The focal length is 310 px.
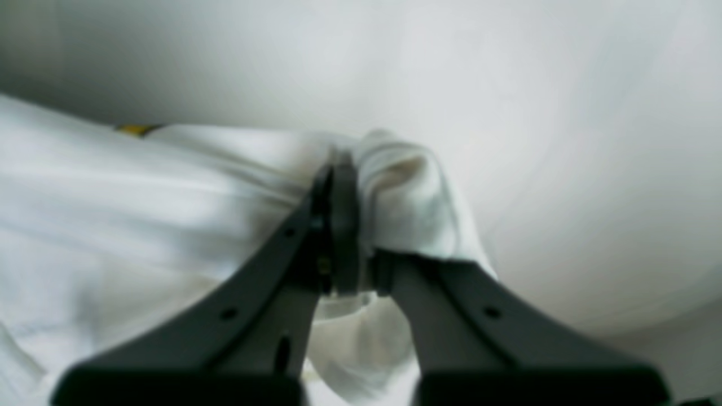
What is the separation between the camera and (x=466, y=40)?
1.406 feet

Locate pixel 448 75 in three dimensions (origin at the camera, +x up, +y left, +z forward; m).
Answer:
(0.193, -0.131, 0.465)

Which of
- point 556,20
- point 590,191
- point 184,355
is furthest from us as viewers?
point 590,191

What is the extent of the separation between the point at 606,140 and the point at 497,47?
0.901ft

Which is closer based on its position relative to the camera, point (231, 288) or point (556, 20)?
point (231, 288)

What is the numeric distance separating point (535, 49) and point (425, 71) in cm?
15.4

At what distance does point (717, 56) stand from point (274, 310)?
27.14 inches

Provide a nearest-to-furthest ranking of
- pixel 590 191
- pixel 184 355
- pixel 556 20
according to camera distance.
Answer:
1. pixel 184 355
2. pixel 556 20
3. pixel 590 191

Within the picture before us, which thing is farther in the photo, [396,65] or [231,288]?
[396,65]

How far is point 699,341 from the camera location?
1.01 meters

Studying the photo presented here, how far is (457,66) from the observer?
455mm

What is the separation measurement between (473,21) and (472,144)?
0.20 metres

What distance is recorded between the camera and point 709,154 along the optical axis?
0.54 m

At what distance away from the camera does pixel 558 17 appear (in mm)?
405

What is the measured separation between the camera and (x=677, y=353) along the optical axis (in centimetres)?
102.2

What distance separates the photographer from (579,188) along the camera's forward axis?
2.009 ft

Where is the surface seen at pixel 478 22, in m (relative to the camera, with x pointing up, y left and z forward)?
(0.242, -0.157, 0.412)

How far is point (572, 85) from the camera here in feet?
1.53

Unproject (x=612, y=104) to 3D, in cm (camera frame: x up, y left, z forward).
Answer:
(15.7, -39.6, 48.4)

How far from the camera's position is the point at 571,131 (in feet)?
1.71

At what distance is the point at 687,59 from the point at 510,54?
26.0cm

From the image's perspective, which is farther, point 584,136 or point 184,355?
point 584,136

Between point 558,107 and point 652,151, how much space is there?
0.22m
